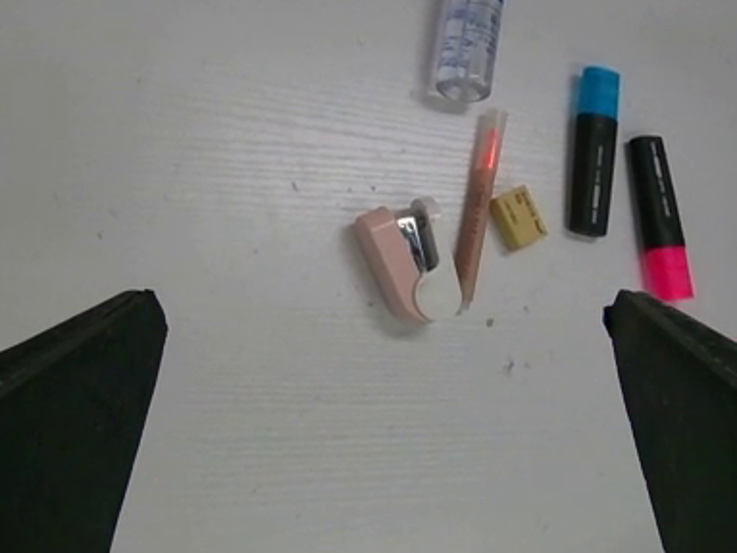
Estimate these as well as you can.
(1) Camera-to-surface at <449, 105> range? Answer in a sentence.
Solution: The estimated depth of the surface at <449, 105> from the camera is 17 inches.
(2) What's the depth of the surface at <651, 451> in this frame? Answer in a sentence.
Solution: Relative to the camera, the surface at <651, 451> sits at a depth of 5 inches.
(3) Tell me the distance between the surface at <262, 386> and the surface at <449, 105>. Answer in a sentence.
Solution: The surface at <262, 386> and the surface at <449, 105> sit about 7 inches from each other.
